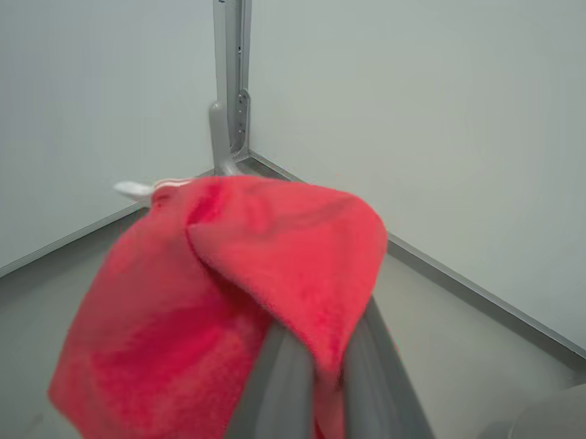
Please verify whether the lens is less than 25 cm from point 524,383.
no
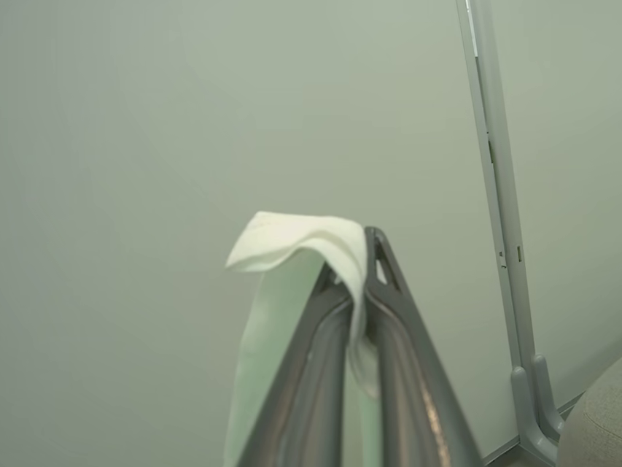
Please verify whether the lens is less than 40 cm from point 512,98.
no
